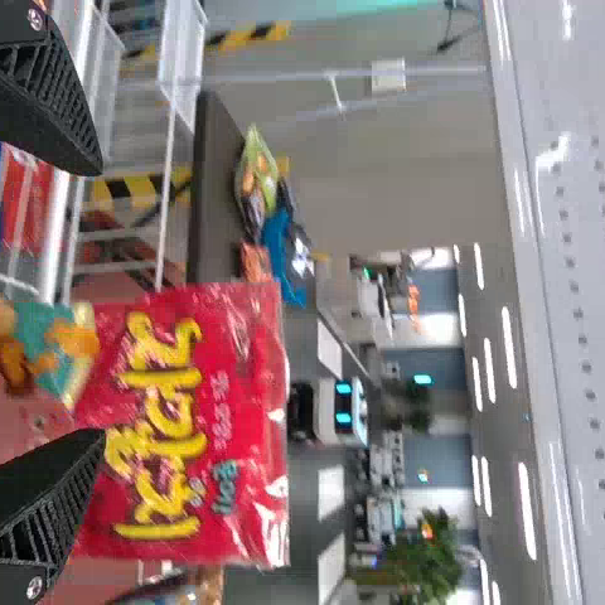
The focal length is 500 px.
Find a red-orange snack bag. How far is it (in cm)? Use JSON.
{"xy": [185, 390], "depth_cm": 28.2}
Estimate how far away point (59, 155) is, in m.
0.14
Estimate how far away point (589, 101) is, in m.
0.32
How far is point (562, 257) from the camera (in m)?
0.30
